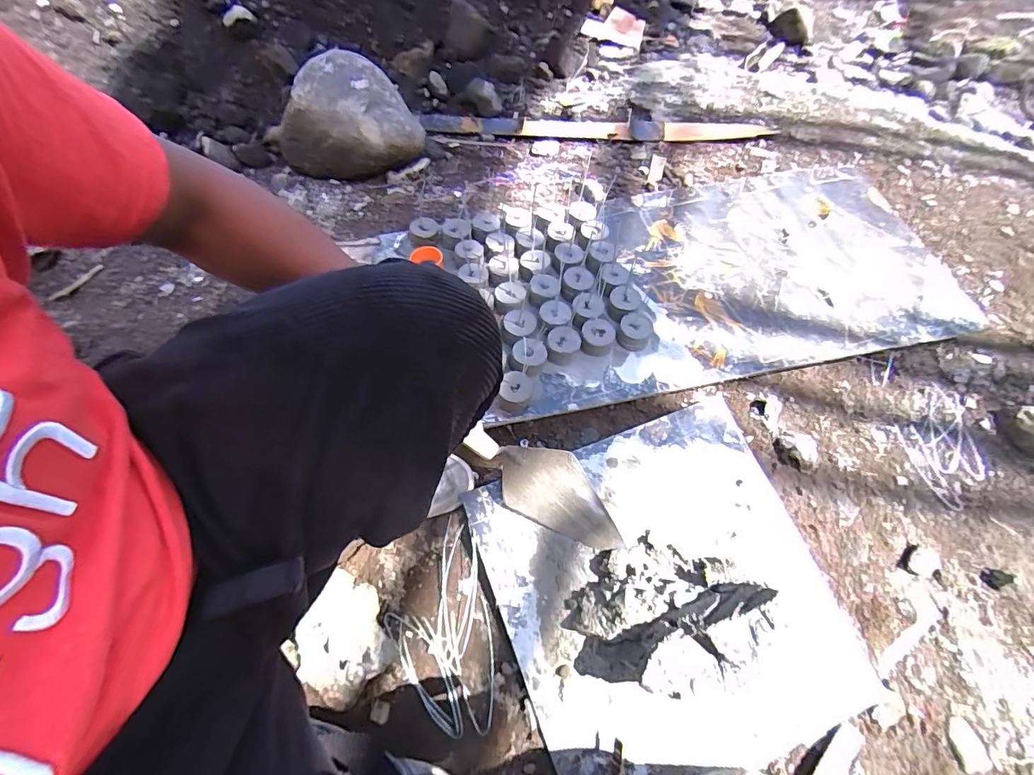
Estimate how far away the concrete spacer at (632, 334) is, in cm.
76.1
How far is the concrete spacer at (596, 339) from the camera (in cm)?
75.3
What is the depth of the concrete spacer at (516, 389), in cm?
70.0
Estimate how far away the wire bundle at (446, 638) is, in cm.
61.2
